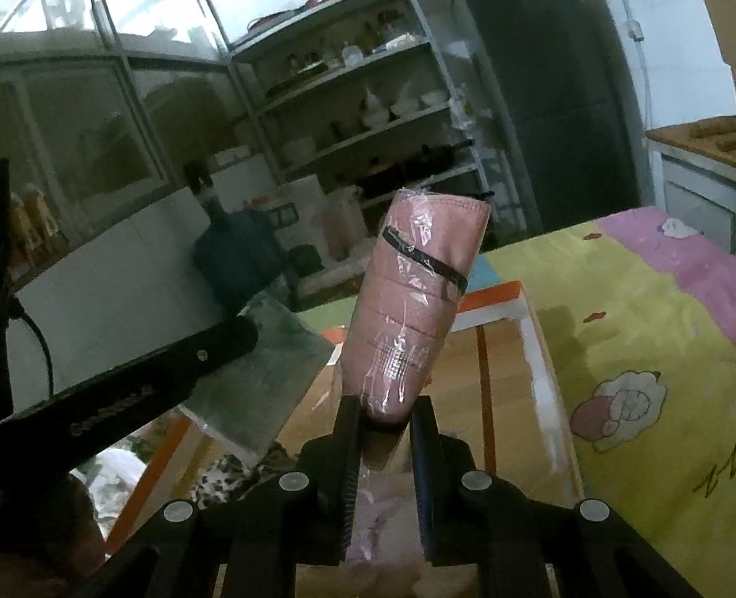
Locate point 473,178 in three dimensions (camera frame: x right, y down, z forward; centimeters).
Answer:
(57.2, -66.6, 196.3)

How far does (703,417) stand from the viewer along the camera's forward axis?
134 millimetres

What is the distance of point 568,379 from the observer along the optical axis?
0.681 ft

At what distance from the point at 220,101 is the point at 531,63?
5.174 feet

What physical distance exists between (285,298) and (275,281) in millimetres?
59

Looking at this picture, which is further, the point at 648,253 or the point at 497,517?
the point at 648,253

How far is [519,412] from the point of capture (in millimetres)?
204

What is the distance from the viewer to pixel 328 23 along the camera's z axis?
1740 mm

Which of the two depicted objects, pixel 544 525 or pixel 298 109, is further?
pixel 298 109

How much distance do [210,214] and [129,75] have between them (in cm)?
70.1

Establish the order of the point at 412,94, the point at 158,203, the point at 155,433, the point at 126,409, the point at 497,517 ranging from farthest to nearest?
the point at 412,94, the point at 158,203, the point at 155,433, the point at 126,409, the point at 497,517

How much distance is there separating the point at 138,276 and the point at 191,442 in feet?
2.400

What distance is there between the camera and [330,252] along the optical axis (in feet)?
4.901

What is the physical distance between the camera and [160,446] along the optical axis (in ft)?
0.880

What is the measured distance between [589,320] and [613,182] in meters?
1.860

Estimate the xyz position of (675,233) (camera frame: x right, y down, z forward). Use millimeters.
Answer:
(296, -66, 275)

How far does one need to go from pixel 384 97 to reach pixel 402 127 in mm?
201

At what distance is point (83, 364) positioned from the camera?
62.0 centimetres

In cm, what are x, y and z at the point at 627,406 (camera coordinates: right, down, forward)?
(14.2, 5.9, 16.8)

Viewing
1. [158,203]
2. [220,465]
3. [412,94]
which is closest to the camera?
[220,465]

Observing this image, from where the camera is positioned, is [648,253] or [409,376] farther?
[648,253]

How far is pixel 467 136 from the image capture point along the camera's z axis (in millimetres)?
1799

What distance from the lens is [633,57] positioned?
1.208 meters
